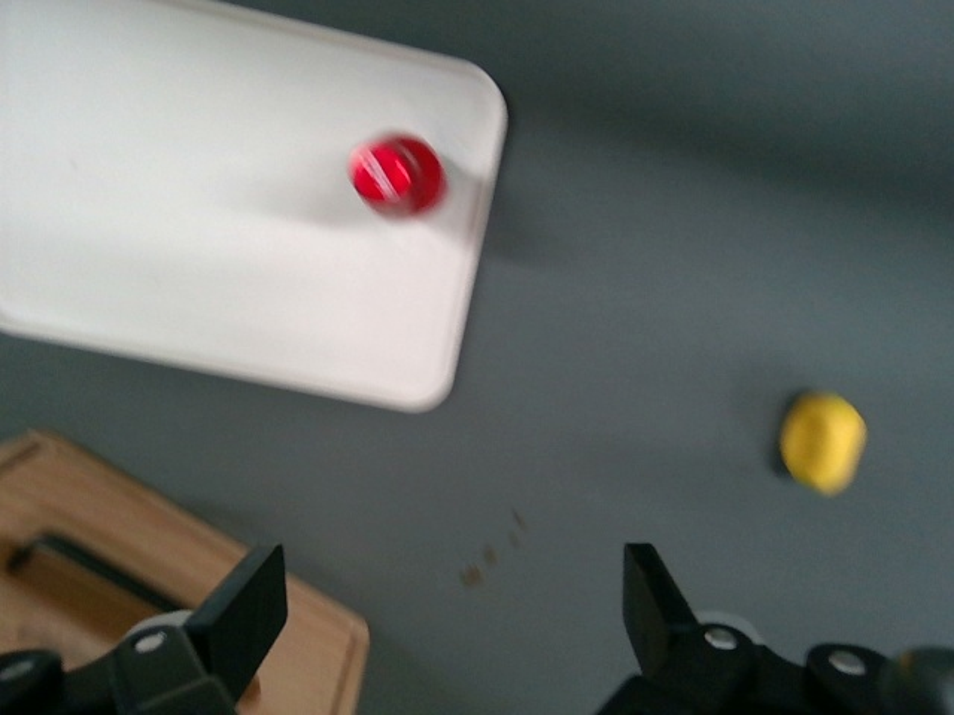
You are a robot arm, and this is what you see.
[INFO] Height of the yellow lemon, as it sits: 4.7 centimeters.
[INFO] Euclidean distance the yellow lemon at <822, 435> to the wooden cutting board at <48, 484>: 61.2 centimeters.
